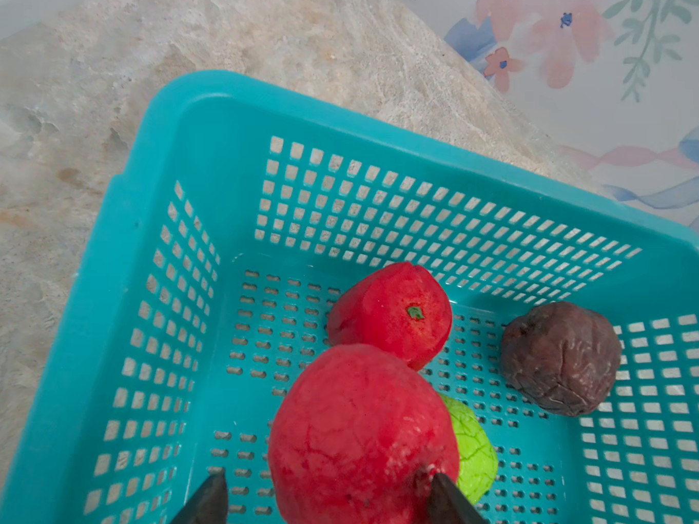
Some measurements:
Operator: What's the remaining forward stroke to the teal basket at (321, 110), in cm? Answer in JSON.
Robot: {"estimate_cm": 12.0}
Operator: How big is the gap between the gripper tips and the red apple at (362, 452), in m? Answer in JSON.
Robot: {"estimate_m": 0.016}
